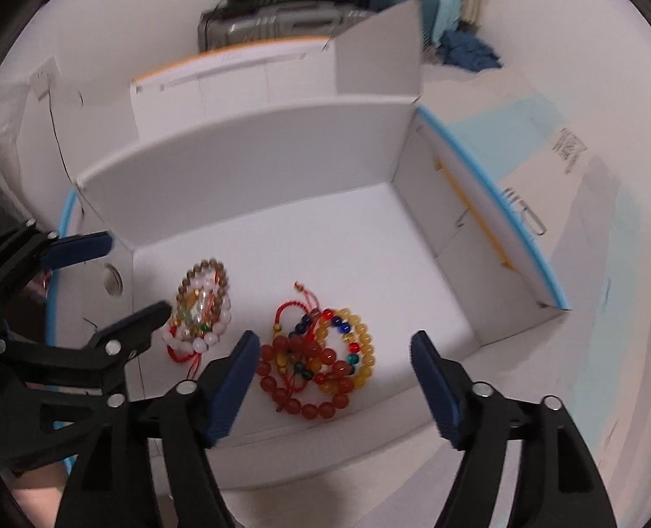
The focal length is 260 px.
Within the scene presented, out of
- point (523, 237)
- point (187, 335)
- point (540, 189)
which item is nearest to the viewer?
point (523, 237)

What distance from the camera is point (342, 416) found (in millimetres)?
193

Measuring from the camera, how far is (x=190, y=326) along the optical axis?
210 millimetres

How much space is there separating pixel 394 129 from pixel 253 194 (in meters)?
0.161

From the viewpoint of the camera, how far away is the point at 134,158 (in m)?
0.167

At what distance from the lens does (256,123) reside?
0.634ft

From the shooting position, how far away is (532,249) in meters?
0.146

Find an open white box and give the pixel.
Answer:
(331,229)

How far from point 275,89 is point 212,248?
0.934ft

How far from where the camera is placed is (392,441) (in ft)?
0.295

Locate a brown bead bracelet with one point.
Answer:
(204, 269)

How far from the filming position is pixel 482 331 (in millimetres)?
220

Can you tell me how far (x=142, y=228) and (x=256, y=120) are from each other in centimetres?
16.5

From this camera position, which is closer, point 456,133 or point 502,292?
point 502,292

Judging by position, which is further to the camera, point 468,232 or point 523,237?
point 468,232

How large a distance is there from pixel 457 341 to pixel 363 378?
102mm

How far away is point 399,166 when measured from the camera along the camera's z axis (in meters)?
0.285

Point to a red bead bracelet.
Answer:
(305,388)

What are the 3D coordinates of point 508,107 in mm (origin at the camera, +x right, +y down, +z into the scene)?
(511, -452, 519)

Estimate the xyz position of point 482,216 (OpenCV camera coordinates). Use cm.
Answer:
(12.7, -4.0, 18.7)

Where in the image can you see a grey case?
(267,20)
